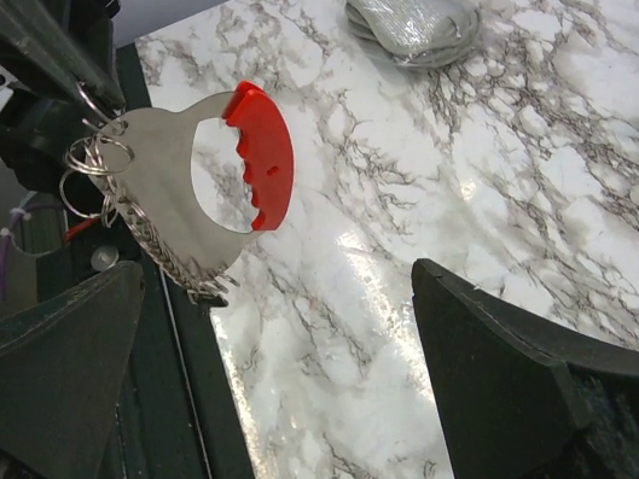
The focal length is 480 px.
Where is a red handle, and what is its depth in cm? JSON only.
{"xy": [263, 146], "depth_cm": 22.6}
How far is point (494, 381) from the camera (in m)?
0.09
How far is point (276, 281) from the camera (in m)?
0.44
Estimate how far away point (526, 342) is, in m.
0.08
